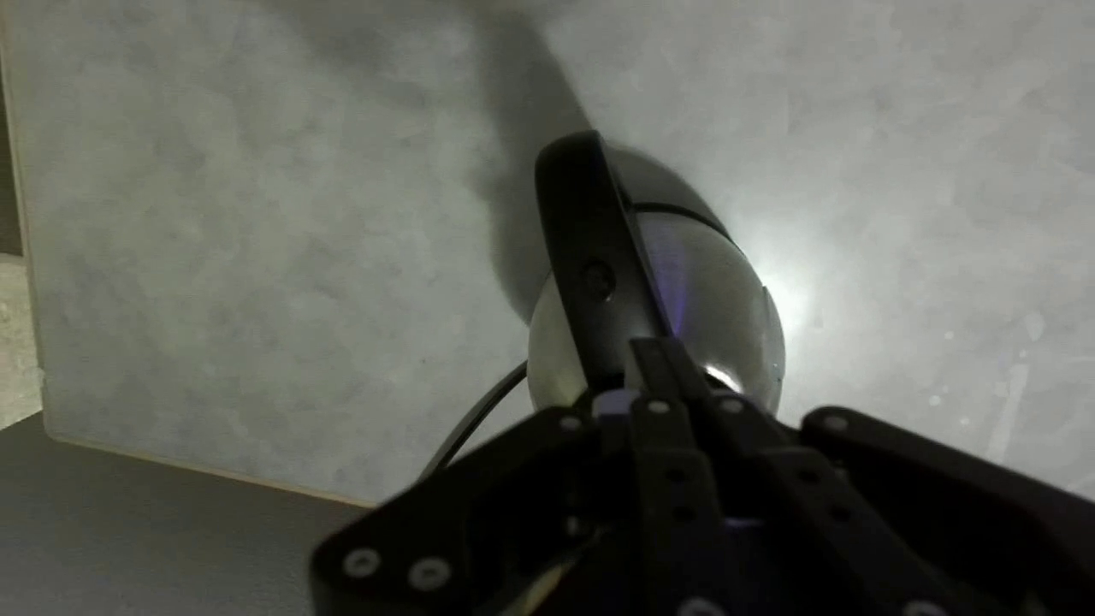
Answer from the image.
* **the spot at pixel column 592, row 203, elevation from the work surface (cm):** 20.8
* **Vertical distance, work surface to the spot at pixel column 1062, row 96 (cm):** 0.0
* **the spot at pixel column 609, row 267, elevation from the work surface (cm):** 21.9
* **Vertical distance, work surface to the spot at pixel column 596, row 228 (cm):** 21.3
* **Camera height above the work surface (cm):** 47.7
